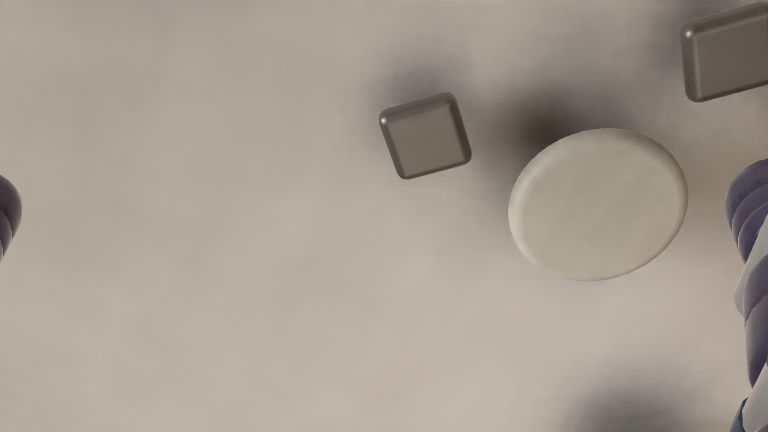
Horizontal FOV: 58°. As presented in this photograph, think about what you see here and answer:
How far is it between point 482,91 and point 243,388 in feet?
0.501

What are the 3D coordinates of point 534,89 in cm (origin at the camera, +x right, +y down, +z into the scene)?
(4.4, -3.7, 20.1)

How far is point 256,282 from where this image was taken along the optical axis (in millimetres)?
244

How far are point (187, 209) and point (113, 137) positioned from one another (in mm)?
32

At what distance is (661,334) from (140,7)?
205mm

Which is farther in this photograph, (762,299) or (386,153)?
(386,153)

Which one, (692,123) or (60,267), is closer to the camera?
(692,123)

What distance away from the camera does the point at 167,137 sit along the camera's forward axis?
0.701 feet

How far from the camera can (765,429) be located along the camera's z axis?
7.3 cm

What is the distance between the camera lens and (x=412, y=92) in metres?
0.203

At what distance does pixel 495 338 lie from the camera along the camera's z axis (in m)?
0.255

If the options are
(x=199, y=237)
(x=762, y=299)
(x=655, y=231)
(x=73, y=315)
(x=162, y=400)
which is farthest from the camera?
(x=162, y=400)

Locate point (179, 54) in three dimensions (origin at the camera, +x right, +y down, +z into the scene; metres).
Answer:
(-0.059, -0.046, 0.199)

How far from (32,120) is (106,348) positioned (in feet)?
0.314

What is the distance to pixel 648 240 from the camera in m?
0.191

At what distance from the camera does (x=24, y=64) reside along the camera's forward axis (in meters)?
0.202

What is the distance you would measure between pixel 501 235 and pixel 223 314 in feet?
0.344

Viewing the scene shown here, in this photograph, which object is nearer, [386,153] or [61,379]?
[386,153]

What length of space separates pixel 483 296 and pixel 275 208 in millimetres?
79

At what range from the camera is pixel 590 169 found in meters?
0.179

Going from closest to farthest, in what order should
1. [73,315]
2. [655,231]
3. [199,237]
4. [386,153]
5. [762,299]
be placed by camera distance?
[762,299] → [655,231] → [386,153] → [199,237] → [73,315]

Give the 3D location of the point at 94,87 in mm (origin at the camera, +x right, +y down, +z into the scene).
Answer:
(-86, -38, 205)

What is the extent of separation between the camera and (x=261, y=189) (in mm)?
223
